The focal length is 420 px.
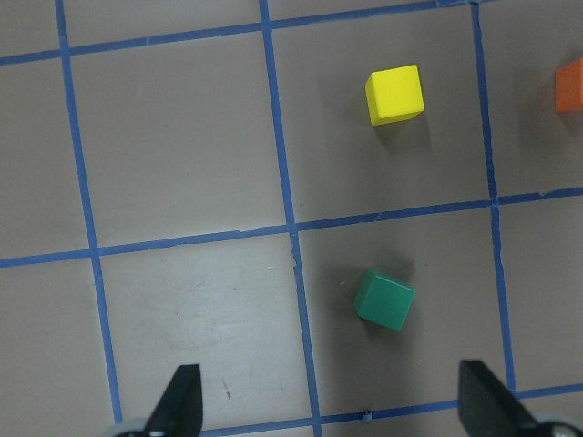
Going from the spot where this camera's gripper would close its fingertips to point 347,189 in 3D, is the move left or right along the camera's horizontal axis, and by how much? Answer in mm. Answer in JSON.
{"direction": "right", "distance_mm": 50}

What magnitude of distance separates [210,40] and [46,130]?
0.218 m

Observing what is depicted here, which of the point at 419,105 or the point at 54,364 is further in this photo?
the point at 54,364

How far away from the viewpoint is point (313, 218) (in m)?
0.497

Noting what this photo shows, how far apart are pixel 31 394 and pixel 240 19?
51.1 cm

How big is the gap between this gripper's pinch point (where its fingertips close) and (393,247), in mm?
355

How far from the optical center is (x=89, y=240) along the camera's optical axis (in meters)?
0.498

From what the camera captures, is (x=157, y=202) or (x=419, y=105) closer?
(x=419, y=105)

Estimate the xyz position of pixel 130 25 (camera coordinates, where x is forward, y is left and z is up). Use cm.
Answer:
(48.7, 18.8, 22.5)

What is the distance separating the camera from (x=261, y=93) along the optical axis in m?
0.490

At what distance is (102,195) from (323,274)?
0.276m

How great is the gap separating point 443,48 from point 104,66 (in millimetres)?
392

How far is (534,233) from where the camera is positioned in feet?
1.634

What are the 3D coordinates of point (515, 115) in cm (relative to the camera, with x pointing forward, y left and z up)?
(49.1, -25.7, 12.2)

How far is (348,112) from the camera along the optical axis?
49.1 centimetres

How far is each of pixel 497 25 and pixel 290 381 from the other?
483 mm

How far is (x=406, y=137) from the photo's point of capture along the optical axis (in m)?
0.492

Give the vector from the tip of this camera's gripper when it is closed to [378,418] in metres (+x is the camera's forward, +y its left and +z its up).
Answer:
(0.348, -0.089, -0.181)

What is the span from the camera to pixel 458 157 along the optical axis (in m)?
0.493

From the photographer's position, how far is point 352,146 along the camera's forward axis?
1.616 ft

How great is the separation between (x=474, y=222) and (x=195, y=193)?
1.080ft

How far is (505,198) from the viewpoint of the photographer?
0.496m

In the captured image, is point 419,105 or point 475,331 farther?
point 475,331

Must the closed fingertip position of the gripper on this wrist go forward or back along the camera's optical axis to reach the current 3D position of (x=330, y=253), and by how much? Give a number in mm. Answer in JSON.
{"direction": "forward", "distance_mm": 338}

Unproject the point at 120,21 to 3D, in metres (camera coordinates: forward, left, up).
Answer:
(0.487, 0.200, 0.230)
